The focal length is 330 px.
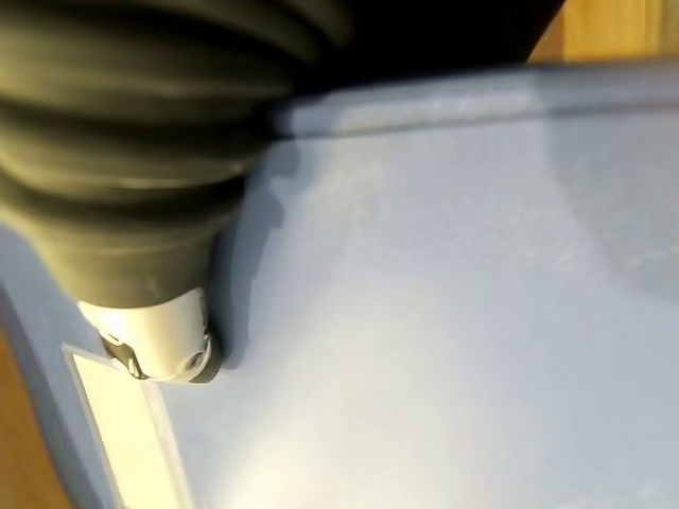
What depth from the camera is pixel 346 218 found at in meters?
0.067

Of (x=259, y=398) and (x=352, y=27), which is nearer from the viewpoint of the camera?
(x=352, y=27)

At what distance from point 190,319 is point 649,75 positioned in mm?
99

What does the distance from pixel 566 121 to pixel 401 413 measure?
0.222 feet

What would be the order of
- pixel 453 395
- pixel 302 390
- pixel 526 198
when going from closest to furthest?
1. pixel 526 198
2. pixel 453 395
3. pixel 302 390

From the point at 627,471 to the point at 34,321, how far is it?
224mm

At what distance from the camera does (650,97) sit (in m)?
0.043

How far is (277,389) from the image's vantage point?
0.105 metres

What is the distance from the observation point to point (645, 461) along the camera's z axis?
0.061 metres

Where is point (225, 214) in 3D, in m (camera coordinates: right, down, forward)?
(-0.021, -0.012, 0.070)

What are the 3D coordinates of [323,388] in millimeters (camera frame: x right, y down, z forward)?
(0, 33, 93)

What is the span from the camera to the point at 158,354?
95 millimetres

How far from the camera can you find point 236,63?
0.173 ft

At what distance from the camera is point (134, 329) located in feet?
0.271

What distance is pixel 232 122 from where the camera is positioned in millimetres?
59

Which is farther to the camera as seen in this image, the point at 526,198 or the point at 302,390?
the point at 302,390

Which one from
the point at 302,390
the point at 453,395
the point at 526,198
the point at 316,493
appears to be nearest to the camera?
the point at 526,198

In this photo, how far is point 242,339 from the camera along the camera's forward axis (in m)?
0.101

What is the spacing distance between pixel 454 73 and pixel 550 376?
55 mm

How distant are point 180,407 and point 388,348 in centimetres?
10.5

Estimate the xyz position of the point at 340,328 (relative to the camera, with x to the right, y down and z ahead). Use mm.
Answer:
(4, 14, 80)

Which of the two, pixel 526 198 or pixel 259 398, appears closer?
pixel 526 198
